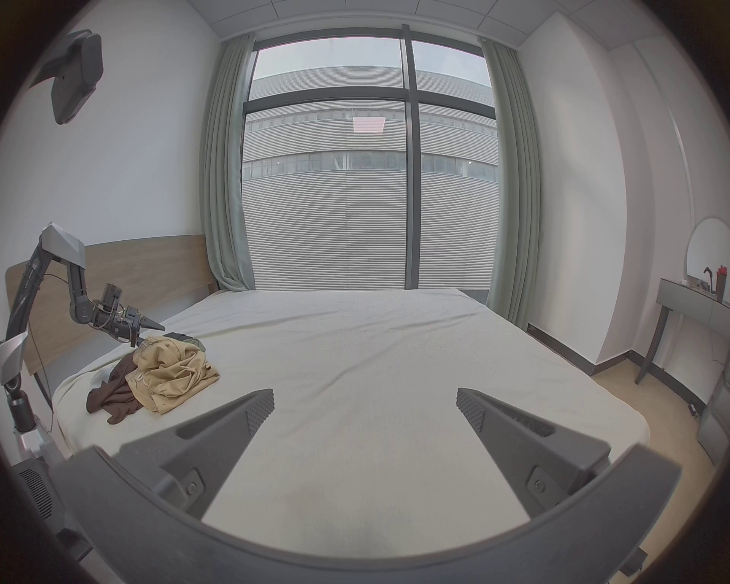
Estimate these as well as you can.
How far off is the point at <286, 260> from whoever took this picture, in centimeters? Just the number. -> 151.6
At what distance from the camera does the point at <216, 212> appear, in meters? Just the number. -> 1.205
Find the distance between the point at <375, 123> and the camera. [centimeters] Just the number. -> 129.1
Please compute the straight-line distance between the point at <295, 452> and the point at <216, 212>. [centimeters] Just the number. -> 161.3
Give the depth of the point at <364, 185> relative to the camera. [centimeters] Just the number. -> 142.0
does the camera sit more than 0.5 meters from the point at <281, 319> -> yes
